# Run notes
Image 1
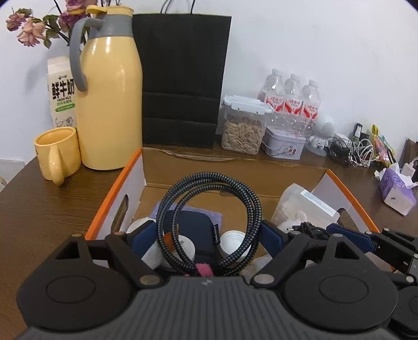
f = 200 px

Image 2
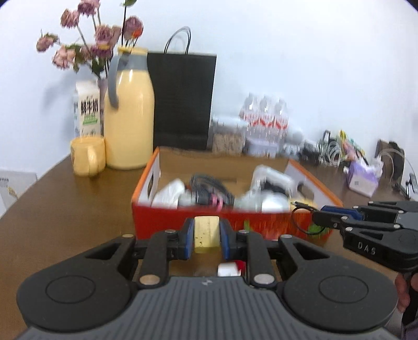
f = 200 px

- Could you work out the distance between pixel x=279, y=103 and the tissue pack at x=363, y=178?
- 0.416 m.
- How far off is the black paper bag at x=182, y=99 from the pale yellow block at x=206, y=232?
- 0.514 m.
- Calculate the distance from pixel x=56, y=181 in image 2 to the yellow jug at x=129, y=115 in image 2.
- 0.244 m.
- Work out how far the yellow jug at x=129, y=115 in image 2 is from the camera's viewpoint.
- 0.425 m.
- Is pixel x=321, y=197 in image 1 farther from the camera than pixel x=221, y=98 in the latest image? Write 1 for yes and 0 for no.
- 0
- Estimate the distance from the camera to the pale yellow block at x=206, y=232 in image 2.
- 0.126 m.
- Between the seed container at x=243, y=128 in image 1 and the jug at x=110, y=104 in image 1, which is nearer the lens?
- The jug.
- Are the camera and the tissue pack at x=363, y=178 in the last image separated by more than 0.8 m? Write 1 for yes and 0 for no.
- 0
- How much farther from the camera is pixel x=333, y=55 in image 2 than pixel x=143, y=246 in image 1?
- 0.507 m.
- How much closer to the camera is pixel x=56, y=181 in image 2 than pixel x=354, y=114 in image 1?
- 0.191 m.
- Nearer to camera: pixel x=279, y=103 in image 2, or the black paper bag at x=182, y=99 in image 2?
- The black paper bag at x=182, y=99 in image 2.
